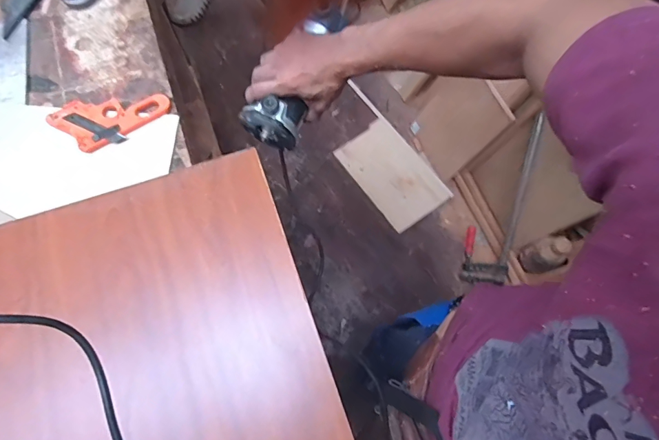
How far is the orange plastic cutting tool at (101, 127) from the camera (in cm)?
63.0
